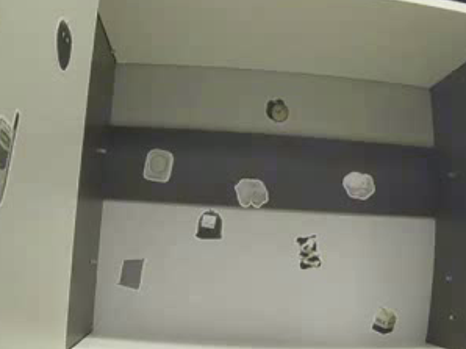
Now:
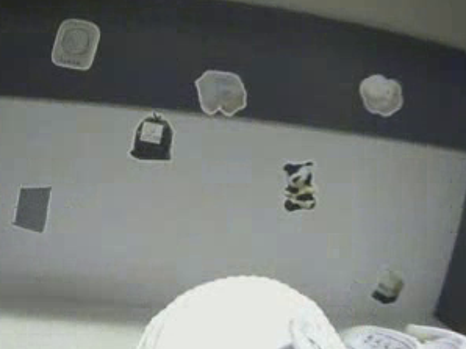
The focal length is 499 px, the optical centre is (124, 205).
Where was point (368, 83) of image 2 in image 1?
[348, 178]
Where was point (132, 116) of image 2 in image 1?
[195, 211]
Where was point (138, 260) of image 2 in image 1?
[201, 307]
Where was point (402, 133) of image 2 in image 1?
[380, 210]
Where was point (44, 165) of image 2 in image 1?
[139, 244]
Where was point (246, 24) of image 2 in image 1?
[265, 146]
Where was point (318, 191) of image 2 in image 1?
[322, 254]
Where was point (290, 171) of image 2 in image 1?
[301, 242]
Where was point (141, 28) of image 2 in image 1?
[198, 154]
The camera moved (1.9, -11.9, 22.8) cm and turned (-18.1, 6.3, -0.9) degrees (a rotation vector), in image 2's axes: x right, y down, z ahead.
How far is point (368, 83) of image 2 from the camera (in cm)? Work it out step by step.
Same point in image 1: (348, 178)
Lens distortion: too large to triangulate
Depth ≈ 42.4 cm
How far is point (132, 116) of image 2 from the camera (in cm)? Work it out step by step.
Same point in image 1: (195, 211)
Lens distortion: too large to triangulate
Depth ≈ 43.3 cm
